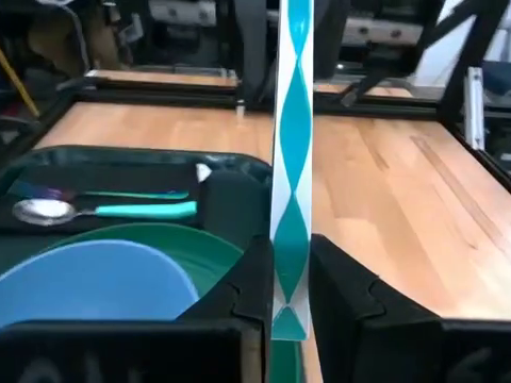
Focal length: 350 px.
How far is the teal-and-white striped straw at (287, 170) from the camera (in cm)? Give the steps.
Real span ≈ 1.1 cm
Edges: (273, 170), (311, 170)
Apparent span = 311 - 273 = 38 px
Distance = focal length · real span / apparent span = 350 · 1.1 / 38 = 10.1 cm
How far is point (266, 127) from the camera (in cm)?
62.3
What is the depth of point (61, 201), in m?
0.407
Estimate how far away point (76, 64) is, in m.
2.224
